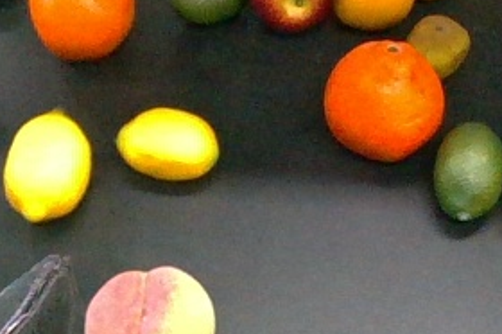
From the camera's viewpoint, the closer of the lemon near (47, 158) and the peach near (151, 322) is the peach.
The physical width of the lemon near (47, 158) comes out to 61 mm.
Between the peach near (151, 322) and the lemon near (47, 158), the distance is 165 mm.
